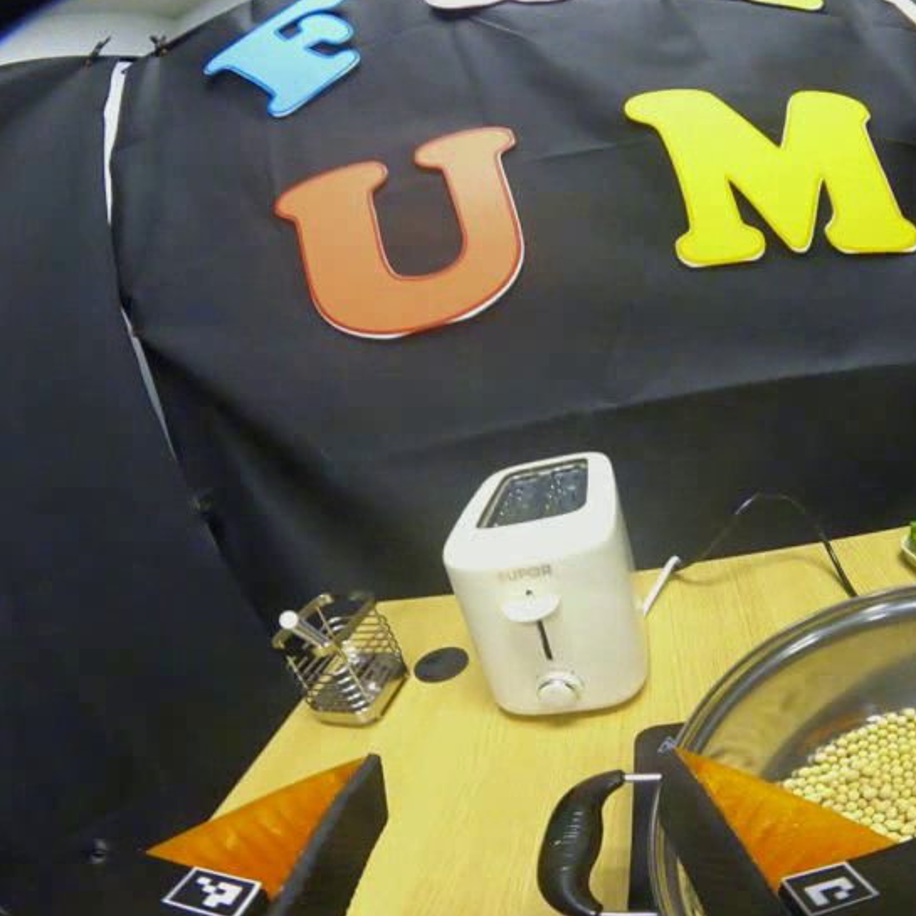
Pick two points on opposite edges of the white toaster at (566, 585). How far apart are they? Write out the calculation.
Real size ≈ 11.5 cm
Endpoints: (462, 607), (633, 572)
Size in the image = √((633 − 462)² + (607 − 572)²) = 175 px
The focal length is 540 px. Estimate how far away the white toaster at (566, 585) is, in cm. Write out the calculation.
Depth = focal length × real size ÷ size in the image = 540 × 11.5 ÷ 175 = 35.5 cm
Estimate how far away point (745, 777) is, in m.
0.120
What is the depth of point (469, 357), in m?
0.575
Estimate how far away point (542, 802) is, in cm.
30.2
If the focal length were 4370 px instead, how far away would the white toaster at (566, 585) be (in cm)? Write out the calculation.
Depth = focal length × real size ÷ size in the image = 4370 × 11.5 ÷ 175 = 287.2 cm
